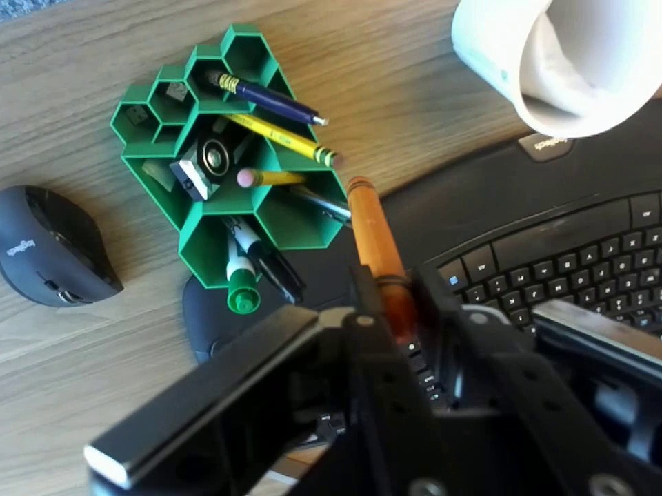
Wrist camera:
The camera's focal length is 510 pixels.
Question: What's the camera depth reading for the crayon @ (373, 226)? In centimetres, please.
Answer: ~19.5cm.

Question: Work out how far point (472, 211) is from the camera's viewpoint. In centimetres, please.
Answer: ~38.7cm.

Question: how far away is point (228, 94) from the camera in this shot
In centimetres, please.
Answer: ~29.6cm.

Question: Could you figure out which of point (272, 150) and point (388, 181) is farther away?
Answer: Point (388, 181).

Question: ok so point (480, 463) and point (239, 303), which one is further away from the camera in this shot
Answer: Point (239, 303).

